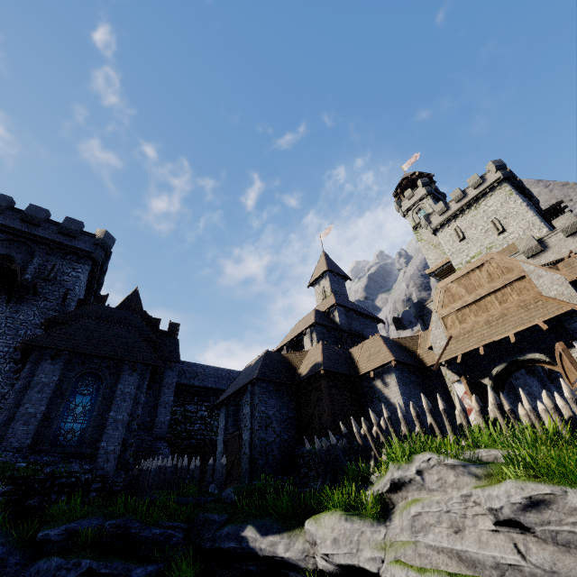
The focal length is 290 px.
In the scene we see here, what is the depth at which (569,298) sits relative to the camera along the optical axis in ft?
38.0

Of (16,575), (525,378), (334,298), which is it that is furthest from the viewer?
(334,298)

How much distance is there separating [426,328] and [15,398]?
1344 inches

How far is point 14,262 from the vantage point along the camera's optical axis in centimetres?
2228

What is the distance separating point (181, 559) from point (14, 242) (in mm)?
25994

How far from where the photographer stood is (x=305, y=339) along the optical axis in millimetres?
25750

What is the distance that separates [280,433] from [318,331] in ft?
31.9

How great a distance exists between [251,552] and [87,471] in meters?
9.99

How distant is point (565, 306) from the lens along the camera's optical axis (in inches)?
437

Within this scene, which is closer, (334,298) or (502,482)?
(502,482)

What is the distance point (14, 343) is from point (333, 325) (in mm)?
23830

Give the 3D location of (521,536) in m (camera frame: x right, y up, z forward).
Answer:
(4.15, -4.42, 5.14)

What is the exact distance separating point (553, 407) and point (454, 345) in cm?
680

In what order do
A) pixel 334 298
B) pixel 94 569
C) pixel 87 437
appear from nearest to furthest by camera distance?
pixel 94 569 → pixel 87 437 → pixel 334 298

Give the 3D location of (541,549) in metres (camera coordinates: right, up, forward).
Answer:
(4.31, -4.45, 4.92)

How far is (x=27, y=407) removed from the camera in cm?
1398

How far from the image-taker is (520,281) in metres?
13.3

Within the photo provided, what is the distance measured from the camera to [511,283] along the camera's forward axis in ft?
44.5

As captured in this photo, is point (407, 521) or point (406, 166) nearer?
point (407, 521)

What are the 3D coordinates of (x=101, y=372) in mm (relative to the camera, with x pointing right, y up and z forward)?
(-10760, -4848, 16594)

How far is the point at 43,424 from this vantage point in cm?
1412

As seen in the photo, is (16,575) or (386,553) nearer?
(386,553)

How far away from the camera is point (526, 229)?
3200 cm
